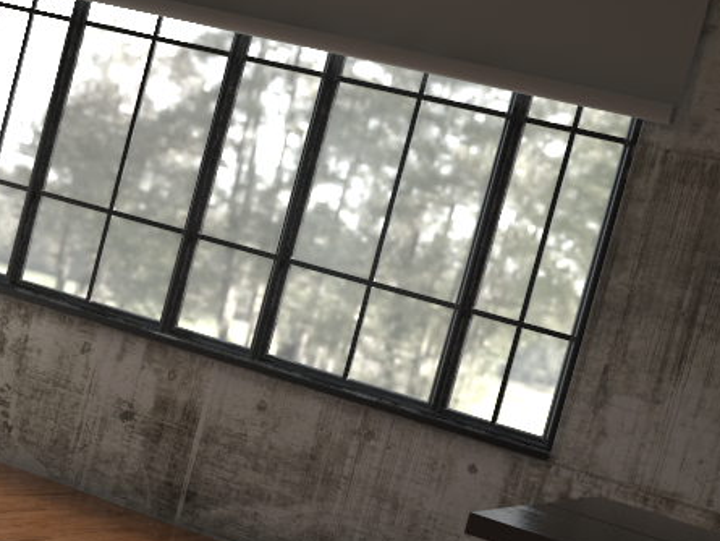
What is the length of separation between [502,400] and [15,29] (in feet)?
12.6

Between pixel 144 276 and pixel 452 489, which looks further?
pixel 144 276

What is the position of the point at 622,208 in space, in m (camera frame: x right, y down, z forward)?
(1.32, -0.31, 7.19)

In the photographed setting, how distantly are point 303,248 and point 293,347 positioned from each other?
55cm

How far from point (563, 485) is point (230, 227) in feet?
8.01

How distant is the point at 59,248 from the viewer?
867 centimetres

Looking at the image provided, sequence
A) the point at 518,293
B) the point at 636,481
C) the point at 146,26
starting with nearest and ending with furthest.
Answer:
the point at 636,481
the point at 518,293
the point at 146,26

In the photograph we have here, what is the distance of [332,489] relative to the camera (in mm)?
7662

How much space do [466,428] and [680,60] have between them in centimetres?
213

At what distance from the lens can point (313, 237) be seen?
7994 millimetres

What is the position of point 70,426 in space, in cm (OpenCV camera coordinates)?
(-168, 91, 839)

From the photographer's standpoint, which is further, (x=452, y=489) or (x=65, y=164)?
(x=65, y=164)

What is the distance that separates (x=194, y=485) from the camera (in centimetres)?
801

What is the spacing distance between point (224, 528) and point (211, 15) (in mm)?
2829

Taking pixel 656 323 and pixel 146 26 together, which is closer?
pixel 656 323

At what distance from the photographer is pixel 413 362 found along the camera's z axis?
7.67 meters

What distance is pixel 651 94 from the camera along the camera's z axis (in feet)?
23.4

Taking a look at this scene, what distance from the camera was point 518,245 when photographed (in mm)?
7504

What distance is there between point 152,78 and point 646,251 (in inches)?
124

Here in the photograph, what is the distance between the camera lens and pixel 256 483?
7.85 m

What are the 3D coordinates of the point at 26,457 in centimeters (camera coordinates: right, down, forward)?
(-195, 110, 848)

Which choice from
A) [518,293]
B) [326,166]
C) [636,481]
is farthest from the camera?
[326,166]

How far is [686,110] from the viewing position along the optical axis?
23.4ft
